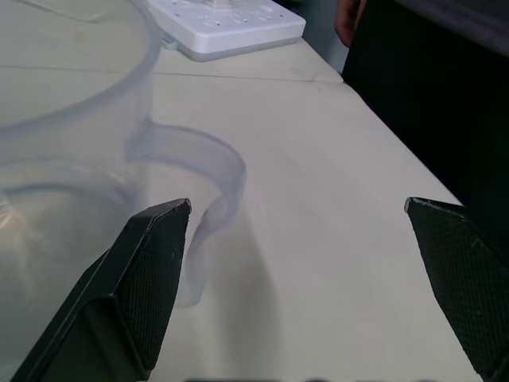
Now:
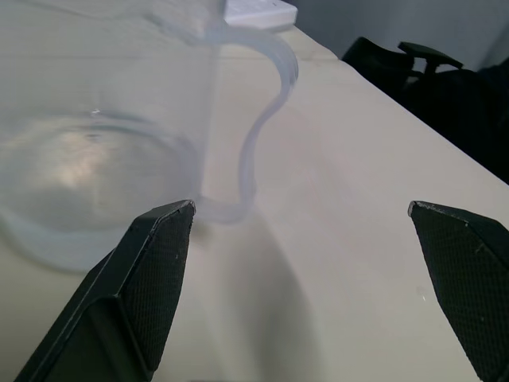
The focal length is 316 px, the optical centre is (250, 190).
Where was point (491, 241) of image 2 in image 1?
on the gripper
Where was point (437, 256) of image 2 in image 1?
on the gripper
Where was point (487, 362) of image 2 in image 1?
on the gripper
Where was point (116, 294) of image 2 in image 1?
on the gripper
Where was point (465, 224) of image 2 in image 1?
on the gripper
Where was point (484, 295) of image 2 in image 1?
on the gripper
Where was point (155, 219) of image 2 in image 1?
on the gripper
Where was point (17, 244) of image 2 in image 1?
out of view
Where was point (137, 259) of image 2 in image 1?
on the gripper
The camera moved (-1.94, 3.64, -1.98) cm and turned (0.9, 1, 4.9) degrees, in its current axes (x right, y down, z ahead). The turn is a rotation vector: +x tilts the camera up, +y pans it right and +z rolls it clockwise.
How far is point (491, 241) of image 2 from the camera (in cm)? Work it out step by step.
Same point in image 1: it moves with the camera, so can't triangulate
Depth ≈ 6.9 cm
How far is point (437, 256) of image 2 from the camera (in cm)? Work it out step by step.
Same point in image 1: it moves with the camera, so can't triangulate
Depth ≈ 8.5 cm
